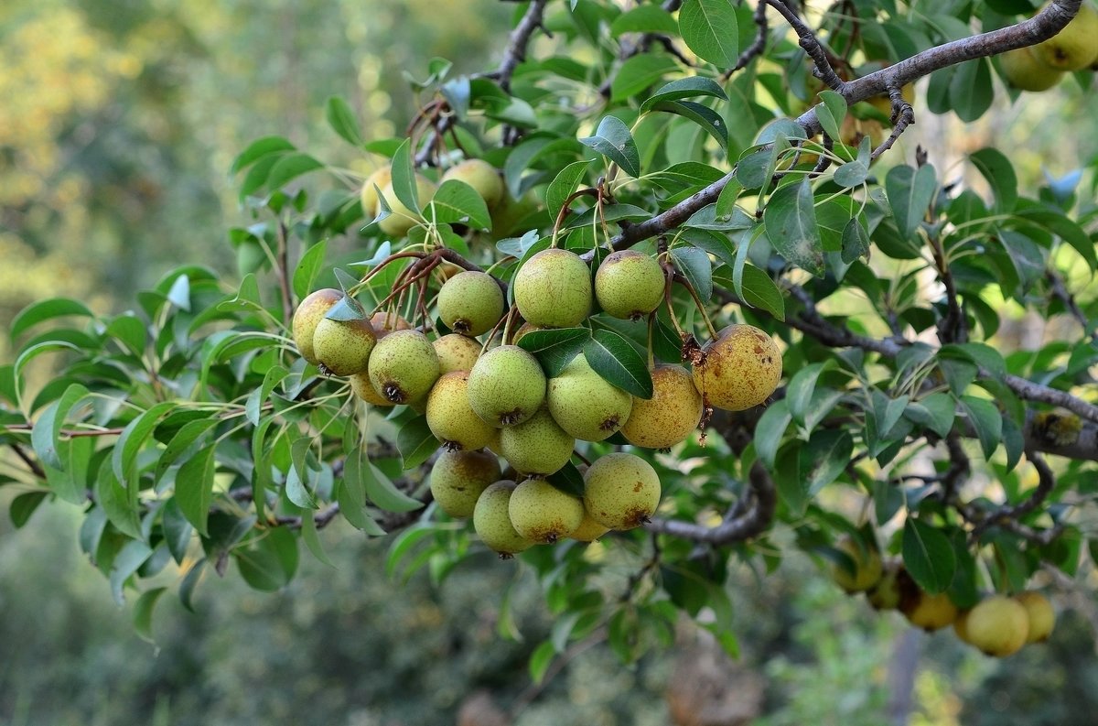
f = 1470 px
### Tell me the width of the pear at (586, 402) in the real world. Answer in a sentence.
The real width of the pear at (586, 402) is roughly 4.0 centimeters.

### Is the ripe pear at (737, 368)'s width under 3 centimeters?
nope

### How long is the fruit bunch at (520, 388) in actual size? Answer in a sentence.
Based on the photo, the length of the fruit bunch at (520, 388) is estimated at 23.7 centimeters.

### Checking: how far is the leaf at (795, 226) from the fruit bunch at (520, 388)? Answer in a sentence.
The distance from the leaf at (795, 226) to the fruit bunch at (520, 388) is 15.9 centimeters.

